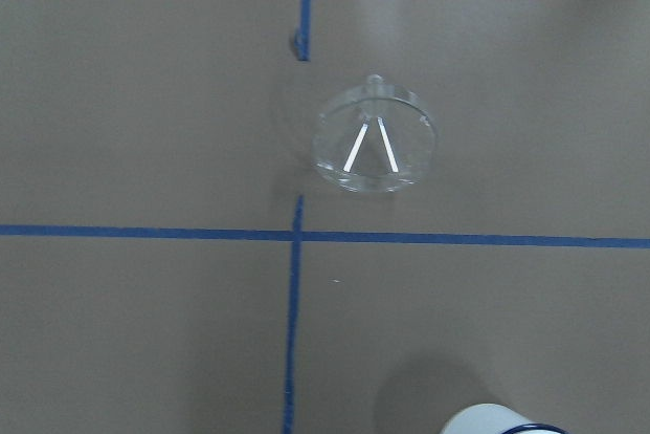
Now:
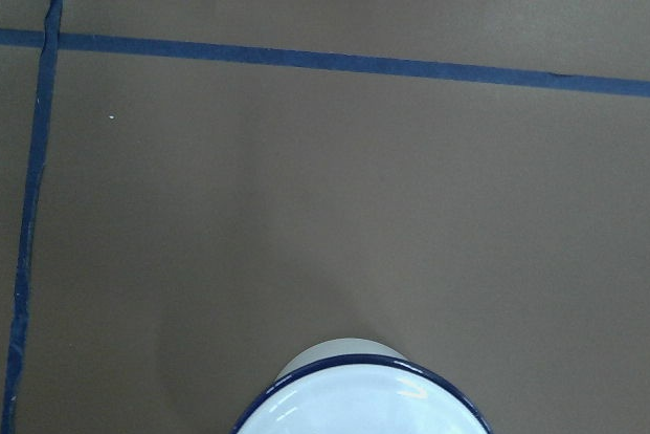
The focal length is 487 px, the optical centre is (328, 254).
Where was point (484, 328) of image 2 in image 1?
[560, 392]
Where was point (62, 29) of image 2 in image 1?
[303, 229]
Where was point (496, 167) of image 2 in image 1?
[561, 296]
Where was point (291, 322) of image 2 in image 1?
[450, 397]
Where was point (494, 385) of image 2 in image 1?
[568, 425]
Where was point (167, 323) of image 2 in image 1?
[378, 403]
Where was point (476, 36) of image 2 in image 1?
[544, 219]
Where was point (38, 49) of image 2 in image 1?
[290, 242]
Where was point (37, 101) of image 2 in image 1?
[290, 273]
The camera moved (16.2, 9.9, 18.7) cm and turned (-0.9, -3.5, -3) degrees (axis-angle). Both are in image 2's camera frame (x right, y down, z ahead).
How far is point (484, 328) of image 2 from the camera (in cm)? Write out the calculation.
Same point in image 1: (560, 392)
Lens distortion: small
Without the rotation = (560, 392) rotated by (0.9, 3.5, 3) degrees = (589, 401)
Shift in x = 589 - 484 = 105 px
Pixels from centre = 589 - 328 = 261 px
Depth = (focal length · move right - pixels from centre · move ahead) / shift = (487 · 16.2 - 261 · 18.7) / 105 = (7889.4 - 4880.7) / 105 = 3008.7 / 105 = 28.7 cm
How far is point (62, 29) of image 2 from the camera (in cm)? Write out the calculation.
Same point in image 1: (303, 229)
Lens distortion: small
Without the rotation = (303, 229) rotated by (0.9, 3.5, 3) degrees = (334, 221)
Shift in x = 334 - 62 = 272 px
Pixels from centre = 334 - 328 = 6 px
Depth = (focal length · move right - pixels from centre · move ahead) / shift = (487 · 16.2 - 6 · 18.7) / 272 = (7889.4 - 112.2) / 272 = 7777.2 / 272 = 28.6 cm
